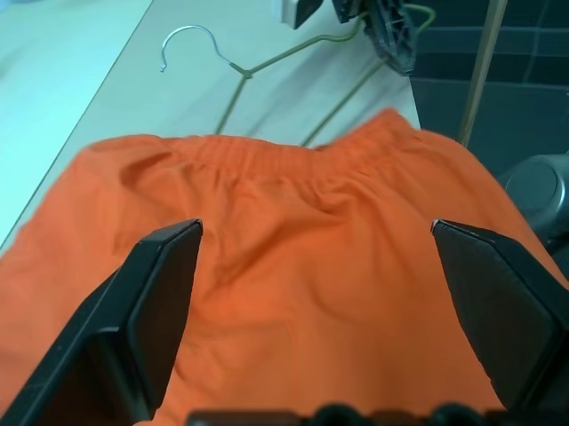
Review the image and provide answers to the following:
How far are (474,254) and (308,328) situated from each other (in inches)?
5.35

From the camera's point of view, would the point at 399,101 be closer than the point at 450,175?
No

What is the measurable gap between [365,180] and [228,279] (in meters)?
0.115

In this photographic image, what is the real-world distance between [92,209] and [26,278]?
0.071 meters

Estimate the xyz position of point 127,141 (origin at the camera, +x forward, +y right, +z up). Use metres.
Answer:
(0.302, -0.133, 0.061)

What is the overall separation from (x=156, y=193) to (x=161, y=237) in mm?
197

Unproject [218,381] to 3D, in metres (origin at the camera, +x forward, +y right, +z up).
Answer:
(0.198, -0.036, -0.096)

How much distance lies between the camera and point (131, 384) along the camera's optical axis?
6.5 cm

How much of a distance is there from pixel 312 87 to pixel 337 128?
0.223ft

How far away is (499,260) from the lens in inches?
2.92

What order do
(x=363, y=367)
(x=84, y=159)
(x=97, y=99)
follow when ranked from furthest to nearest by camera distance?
(x=97, y=99)
(x=84, y=159)
(x=363, y=367)

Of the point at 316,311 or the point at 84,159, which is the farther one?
the point at 84,159

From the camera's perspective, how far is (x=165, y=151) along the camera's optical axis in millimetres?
288

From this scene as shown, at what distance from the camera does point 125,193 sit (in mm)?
269

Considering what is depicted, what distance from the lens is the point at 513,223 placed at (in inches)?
8.37

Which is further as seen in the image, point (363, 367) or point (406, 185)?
point (406, 185)

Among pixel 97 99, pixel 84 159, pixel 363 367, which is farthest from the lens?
pixel 97 99

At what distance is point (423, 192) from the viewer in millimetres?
232

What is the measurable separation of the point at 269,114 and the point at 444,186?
0.182 meters

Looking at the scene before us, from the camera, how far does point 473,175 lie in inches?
9.05

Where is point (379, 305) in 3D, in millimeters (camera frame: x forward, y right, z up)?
(204, 56, -55)

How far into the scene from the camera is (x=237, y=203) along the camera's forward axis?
252mm

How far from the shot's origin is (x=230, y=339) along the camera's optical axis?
0.210 meters
